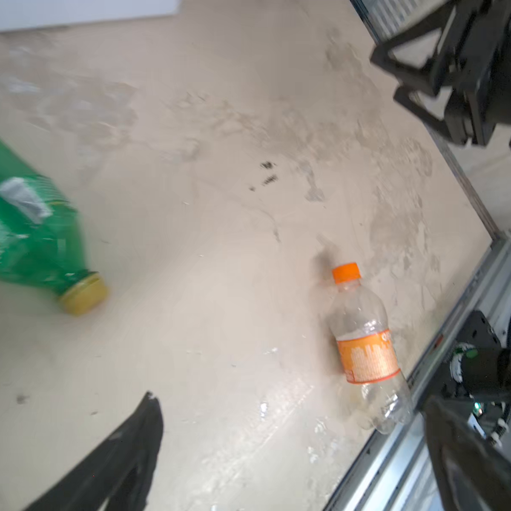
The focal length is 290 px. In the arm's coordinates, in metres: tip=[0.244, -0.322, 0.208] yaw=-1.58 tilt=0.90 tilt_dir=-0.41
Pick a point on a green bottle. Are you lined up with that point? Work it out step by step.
Green bottle: pixel (4, 213)
Spot straight below the gripper: (195, 378)
Offset right in the picture ≈ -0.142 m
Offset up in the picture ≈ 0.104 m
Picture right, in the arm's axes = (cos(yaw), sin(yaw)) = (cos(-1.58), sin(-1.58)) = (-0.009, -1.000)
Picture up, in the arm's axes = (-sin(yaw), cos(yaw)) = (1.000, -0.009)
Move = offset right × picture right + offset up × picture up = -0.142 × (-0.009, -1.000) + 0.104 × (1.000, -0.009) = (0.105, 0.141) m
Goal = tip + move = (0.244, -0.322) + (0.105, 0.141) = (0.349, -0.181) m
Distance to move = √(0.105² + 0.141²) = 0.176 m
Lined up (within 0.02 m)? 0.176 ≥ 0.02, so no
